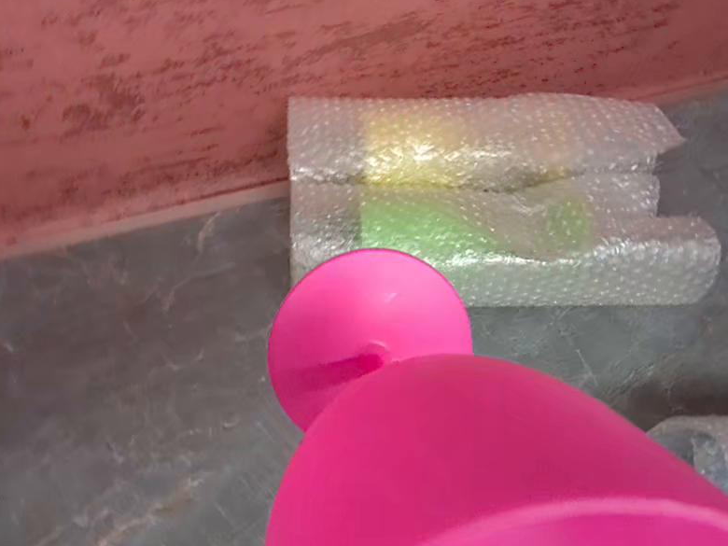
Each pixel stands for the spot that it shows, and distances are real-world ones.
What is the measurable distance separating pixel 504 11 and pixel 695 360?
0.309 metres

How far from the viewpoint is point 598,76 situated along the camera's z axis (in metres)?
0.686

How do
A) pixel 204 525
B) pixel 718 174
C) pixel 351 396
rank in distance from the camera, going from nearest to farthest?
pixel 351 396, pixel 204 525, pixel 718 174

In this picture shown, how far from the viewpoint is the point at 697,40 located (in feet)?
2.303

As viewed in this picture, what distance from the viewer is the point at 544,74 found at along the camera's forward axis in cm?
65.8

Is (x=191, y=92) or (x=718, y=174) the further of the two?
(x=718, y=174)

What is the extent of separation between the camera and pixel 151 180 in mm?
576

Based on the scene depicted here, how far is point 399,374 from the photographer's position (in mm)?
115

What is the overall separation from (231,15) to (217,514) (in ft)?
1.145

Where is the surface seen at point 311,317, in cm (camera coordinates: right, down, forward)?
(-2.1, 1.6, 23.1)

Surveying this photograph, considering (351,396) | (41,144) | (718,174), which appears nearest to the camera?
(351,396)

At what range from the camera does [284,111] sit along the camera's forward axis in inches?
22.51

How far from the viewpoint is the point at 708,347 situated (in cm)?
54.2

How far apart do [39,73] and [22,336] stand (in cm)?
20.0

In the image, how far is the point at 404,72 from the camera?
58.9 centimetres

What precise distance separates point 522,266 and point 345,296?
10.98 inches

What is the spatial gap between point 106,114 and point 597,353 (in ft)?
1.433

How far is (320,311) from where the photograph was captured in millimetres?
230

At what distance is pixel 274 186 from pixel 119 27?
203mm

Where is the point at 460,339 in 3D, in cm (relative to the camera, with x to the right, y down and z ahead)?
(3.3, 2.3, 23.9)

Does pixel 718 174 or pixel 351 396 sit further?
pixel 718 174

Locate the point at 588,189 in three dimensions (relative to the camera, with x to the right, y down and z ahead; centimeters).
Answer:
(16.4, -5.8, 52.1)

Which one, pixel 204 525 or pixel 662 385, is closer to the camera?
pixel 204 525
